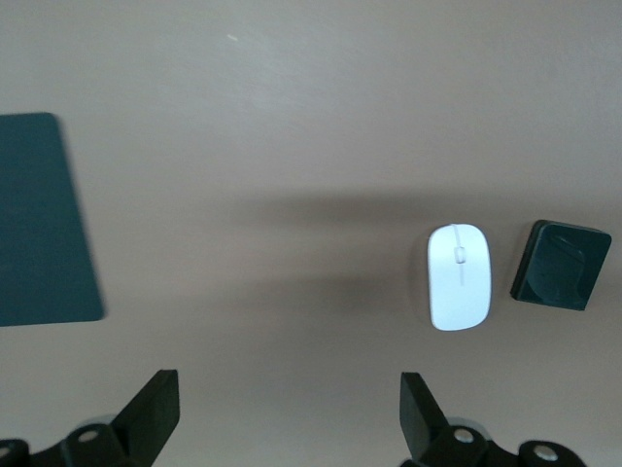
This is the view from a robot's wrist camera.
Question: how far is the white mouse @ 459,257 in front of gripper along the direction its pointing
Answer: about 0.20 m

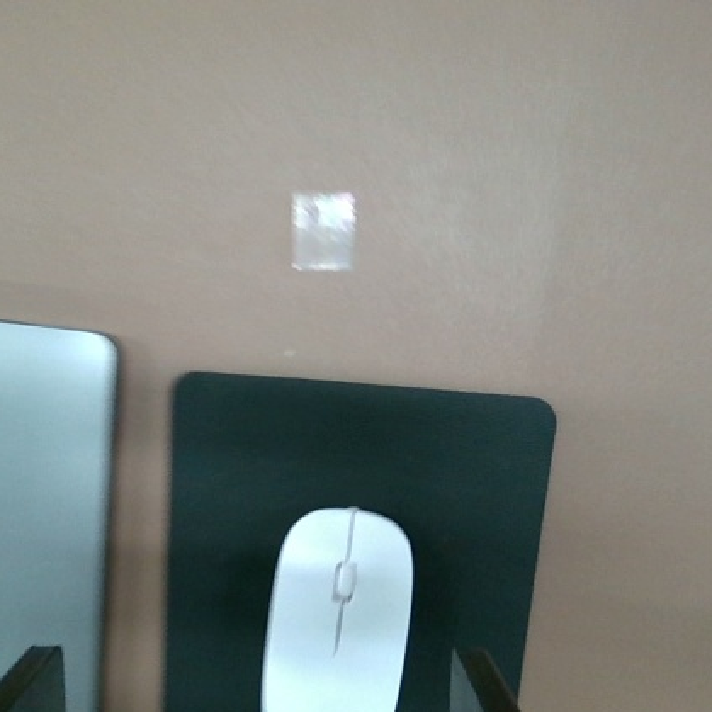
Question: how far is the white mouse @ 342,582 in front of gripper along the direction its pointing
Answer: about 0.11 m

